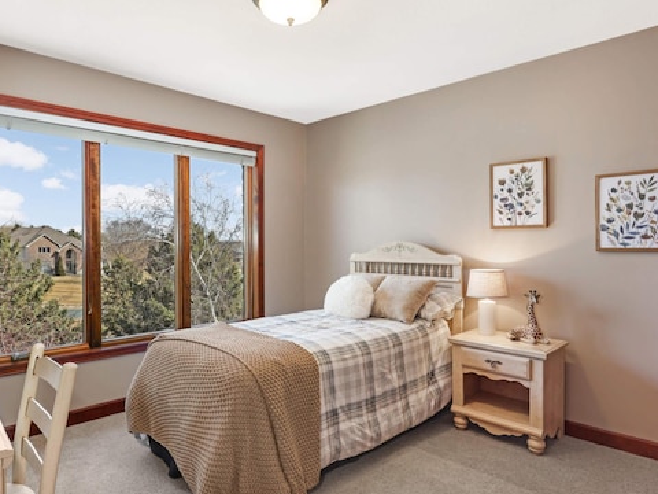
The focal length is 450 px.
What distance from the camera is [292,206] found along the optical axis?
4.68 meters

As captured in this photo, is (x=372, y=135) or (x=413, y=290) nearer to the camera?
(x=413, y=290)

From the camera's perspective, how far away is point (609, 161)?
2989 mm

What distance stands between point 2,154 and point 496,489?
3.63 m

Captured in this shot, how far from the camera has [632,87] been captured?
2.91m

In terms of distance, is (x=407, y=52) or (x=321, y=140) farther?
(x=321, y=140)

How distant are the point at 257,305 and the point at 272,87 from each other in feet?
6.61

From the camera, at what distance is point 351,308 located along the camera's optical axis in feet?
11.2

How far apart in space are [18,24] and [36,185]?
1045 millimetres

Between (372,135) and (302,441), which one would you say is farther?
(372,135)

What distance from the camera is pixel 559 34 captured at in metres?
2.86

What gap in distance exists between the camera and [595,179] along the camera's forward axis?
119 inches

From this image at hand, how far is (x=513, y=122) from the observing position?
338 centimetres

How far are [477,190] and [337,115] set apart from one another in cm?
167

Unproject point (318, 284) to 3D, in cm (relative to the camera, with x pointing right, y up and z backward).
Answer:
(-12, -39, -468)

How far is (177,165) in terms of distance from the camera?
3.78 metres

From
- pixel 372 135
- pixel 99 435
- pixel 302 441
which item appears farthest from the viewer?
pixel 372 135

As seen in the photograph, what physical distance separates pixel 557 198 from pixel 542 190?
0.11 meters

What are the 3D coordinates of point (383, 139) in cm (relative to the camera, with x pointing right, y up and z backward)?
(49, 99, -416)

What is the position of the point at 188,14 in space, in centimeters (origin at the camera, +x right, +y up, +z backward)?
(-78, 129, -242)

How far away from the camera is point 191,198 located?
12.7 ft

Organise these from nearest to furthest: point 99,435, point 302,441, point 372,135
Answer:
point 302,441 < point 99,435 < point 372,135

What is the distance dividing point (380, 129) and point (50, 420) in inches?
138
